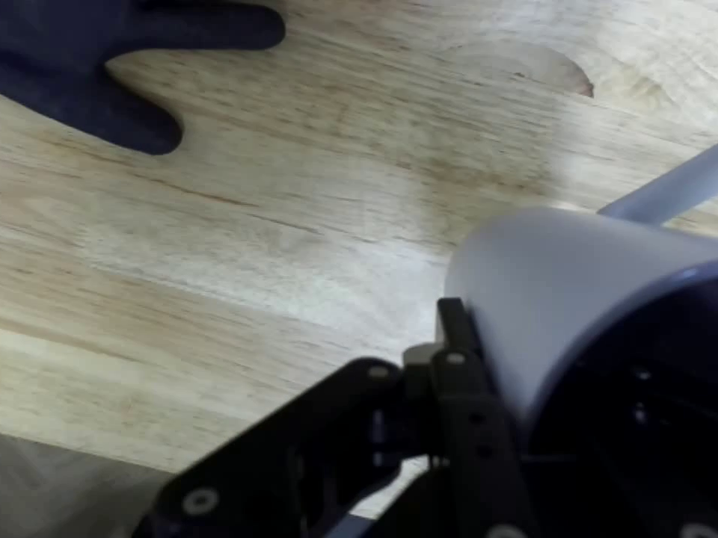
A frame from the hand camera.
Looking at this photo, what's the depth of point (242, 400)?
About 12.7 inches from the camera.

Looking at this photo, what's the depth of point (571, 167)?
About 10.8 inches from the camera.

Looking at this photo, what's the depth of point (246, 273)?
About 11.7 inches from the camera.

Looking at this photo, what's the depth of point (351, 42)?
About 10.2 inches from the camera.

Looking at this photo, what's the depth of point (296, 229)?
About 11.4 inches from the camera.

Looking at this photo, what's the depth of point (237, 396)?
About 12.7 inches from the camera.

